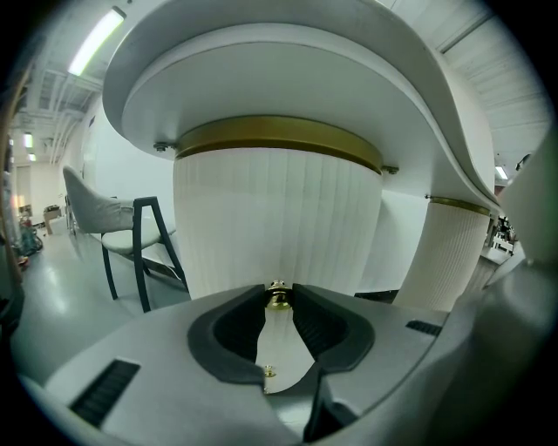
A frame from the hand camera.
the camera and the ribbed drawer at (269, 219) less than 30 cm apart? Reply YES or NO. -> YES.
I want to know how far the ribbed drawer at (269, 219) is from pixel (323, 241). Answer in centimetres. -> 5 cm.
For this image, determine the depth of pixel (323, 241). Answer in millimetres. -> 120 mm.
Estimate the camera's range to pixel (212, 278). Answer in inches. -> 5 in.
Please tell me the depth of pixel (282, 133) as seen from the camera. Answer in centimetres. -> 10 cm.
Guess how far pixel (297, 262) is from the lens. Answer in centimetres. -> 12 cm.
